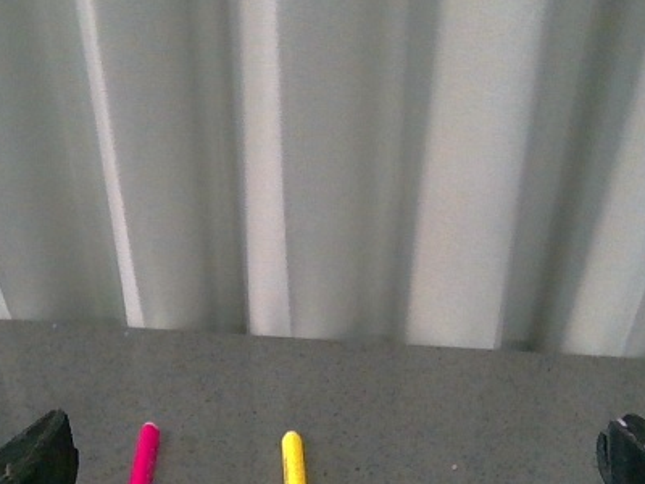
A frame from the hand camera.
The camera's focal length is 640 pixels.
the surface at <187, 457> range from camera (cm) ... 49.4
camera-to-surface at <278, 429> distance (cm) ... 52.8
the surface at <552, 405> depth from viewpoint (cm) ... 57.0
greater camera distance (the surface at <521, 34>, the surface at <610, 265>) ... surface at <610, 265>
